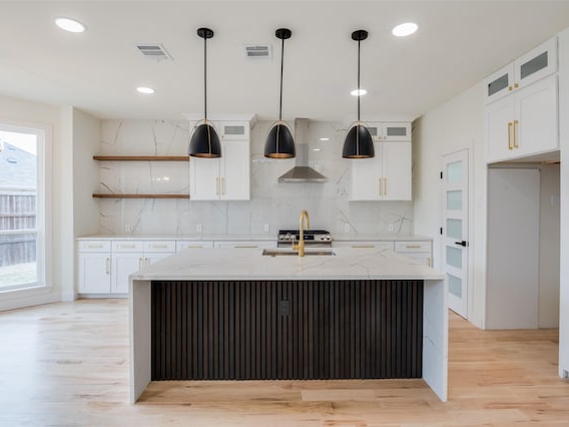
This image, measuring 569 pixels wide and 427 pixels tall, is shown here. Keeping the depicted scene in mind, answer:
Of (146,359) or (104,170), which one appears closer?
(146,359)

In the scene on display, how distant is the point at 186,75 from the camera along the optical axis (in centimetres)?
329

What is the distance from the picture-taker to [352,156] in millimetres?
2613

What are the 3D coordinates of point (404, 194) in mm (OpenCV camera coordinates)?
(1752, -271, 4758)

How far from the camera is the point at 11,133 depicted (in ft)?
13.3

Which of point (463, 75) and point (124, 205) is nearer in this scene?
point (463, 75)

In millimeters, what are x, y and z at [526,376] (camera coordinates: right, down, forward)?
(1836, 1236, 2467)

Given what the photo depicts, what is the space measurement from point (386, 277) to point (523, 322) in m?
2.41

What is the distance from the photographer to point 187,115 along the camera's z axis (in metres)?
4.63

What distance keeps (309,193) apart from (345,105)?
145 cm

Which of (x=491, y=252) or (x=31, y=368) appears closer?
(x=31, y=368)

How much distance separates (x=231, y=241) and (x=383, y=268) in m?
2.58

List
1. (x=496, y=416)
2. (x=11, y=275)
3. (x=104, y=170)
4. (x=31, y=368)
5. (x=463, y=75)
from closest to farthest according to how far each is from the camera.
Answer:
(x=496, y=416), (x=31, y=368), (x=463, y=75), (x=11, y=275), (x=104, y=170)

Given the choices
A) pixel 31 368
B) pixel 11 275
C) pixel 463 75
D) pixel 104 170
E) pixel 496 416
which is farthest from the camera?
pixel 104 170

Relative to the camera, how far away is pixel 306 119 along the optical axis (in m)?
4.84

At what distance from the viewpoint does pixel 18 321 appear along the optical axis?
11.9ft

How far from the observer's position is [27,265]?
4223 millimetres

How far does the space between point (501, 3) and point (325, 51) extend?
1251 millimetres

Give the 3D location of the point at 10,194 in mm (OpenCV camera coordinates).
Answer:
(-3421, -231, 4059)

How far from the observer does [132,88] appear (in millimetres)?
3662

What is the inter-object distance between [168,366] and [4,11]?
275 cm

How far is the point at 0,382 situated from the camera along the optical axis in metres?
2.36

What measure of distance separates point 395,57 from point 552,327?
325 centimetres
